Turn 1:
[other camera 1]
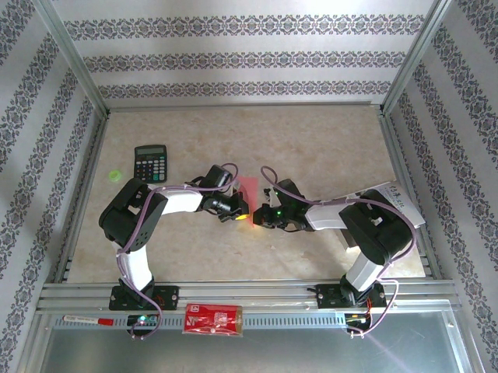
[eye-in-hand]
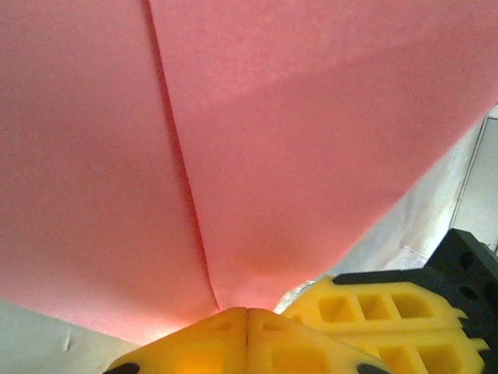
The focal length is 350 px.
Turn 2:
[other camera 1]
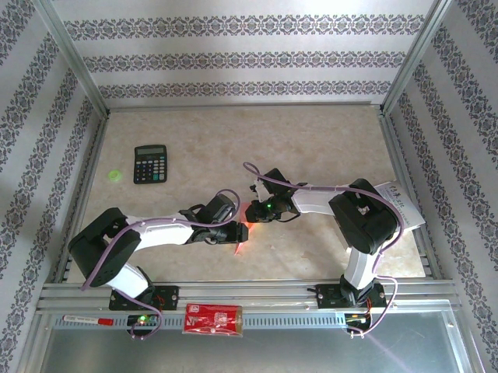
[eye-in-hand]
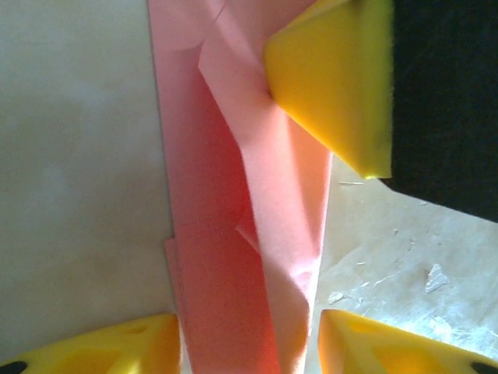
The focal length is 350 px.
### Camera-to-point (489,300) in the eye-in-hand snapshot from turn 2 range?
Around 7.6 in

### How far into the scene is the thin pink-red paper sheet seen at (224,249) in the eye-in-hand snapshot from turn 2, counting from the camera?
Around 3.7 in

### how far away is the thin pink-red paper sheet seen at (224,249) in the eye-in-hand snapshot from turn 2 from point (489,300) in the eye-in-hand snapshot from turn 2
Around 7.0 in

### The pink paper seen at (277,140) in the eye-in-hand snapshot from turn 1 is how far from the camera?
Around 3.4 in

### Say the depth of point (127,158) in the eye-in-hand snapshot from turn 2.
Around 3.1 in

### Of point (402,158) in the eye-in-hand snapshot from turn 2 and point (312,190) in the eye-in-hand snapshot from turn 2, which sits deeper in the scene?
Point (312,190) in the eye-in-hand snapshot from turn 2

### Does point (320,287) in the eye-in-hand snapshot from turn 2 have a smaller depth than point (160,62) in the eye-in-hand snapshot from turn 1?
No

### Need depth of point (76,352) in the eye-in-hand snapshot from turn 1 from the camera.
Around 2.7 in

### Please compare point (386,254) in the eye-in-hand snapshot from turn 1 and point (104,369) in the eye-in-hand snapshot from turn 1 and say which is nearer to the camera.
Point (104,369) in the eye-in-hand snapshot from turn 1

